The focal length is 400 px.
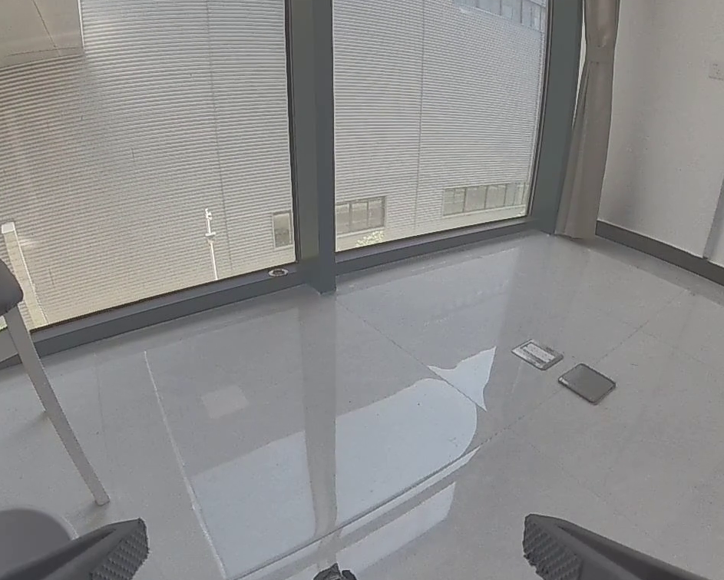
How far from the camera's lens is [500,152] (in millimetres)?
1976

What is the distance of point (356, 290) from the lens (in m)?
1.45

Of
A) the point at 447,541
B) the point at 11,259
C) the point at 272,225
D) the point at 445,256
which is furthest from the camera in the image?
the point at 445,256

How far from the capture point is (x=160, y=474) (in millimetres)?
675

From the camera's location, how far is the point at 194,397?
2.933 feet

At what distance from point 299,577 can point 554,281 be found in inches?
58.72

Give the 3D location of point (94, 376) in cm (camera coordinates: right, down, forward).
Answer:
(-73.7, 22.7, 93.7)

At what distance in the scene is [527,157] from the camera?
2.13 metres

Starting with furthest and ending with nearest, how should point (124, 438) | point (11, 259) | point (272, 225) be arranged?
1. point (272, 225)
2. point (11, 259)
3. point (124, 438)

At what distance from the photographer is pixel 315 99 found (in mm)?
1163

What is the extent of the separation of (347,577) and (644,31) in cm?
263.7

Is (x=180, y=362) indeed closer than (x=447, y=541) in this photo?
No

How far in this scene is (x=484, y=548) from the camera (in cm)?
57.2

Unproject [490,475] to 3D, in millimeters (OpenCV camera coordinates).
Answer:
(258, 358, 717)

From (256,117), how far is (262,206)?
0.30 meters

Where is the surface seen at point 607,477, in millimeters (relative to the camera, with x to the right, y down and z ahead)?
(517, 374, 699)

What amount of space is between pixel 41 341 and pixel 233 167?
2.700 ft

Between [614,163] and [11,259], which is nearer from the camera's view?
[11,259]

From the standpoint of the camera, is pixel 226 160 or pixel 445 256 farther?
pixel 445 256

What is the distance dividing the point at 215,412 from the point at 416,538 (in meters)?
0.53

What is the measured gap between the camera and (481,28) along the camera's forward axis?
1619mm

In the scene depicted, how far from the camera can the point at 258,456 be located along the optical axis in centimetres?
74.3

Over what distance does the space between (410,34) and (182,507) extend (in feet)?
5.57
